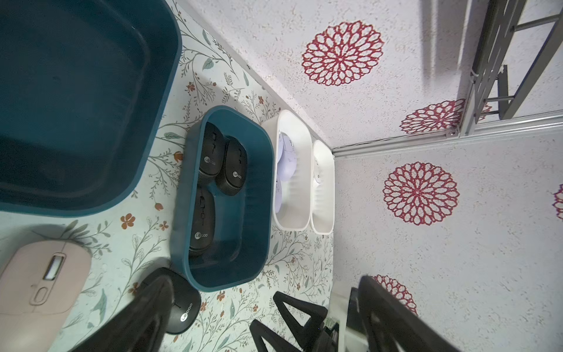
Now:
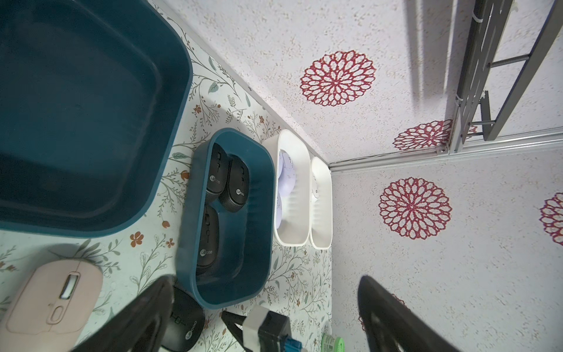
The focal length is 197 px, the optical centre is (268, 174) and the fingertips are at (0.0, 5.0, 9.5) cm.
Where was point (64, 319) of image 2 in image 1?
[50, 300]
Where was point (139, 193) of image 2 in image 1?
[125, 173]
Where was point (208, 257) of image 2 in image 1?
[203, 240]
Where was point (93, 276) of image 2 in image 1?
[81, 258]
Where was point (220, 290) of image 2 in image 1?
[216, 274]
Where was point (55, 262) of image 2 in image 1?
[39, 243]
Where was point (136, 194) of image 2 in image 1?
[123, 174]
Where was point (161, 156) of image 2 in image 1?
[148, 134]
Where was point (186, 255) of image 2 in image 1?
[180, 237]
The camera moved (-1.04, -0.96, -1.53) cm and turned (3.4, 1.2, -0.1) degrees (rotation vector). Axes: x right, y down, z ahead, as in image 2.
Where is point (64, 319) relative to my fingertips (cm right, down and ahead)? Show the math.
In image 1: (50, 300)
Lens distortion: small
Without the rotation = (50, 300) rotated by (-3.4, -1.2, 0.1) degrees = (31, 320)
Shift in x = 31 - 64 = -33 px
Pixels from centre = 31 - 268 = -237 px
Depth = (focal length * move right - pixels from centre * move ahead) / shift = (197 * (-1.04) - (-237) * (-1.53)) / (-33) = (-204.88 - 362.61) / (-33) = -567.49 / (-33) = 17.2 cm
Right of the camera ≈ -17.8 cm
Down from the camera ≈ 12.0 cm
Offset = (right, down, depth) - fingertips = (-17.8, 12.0, 17.2) - (0.0, 5.0, 9.5) = (-17.8, 7.0, 7.7) cm
Between the fingers? no
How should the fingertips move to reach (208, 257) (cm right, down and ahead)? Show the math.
In image 1: (203, 240)
Lens distortion: small
Without the rotation = (203, 240) rotated by (-3.4, -1.2, 0.1) degrees = (197, 254)
Shift in x = 197 - 208 = -11 px
Pixels from centre = 197 - 268 = -71 px
Depth = (focal length * move right - pixels from centre * move ahead) / shift = (197 * (-1.04) - (-71) * (-1.53)) / (-11) = (-204.88 - 108.63) / (-11) = -313.51 / (-11) = 28.5 cm
Right of the camera ≈ -8.6 cm
Down from the camera ≈ 11.2 cm
Offset = (right, down, depth) - fingertips = (-8.6, 11.2, 28.5) - (0.0, 5.0, 9.5) = (-8.6, 6.2, 19.0) cm
Between the fingers? no
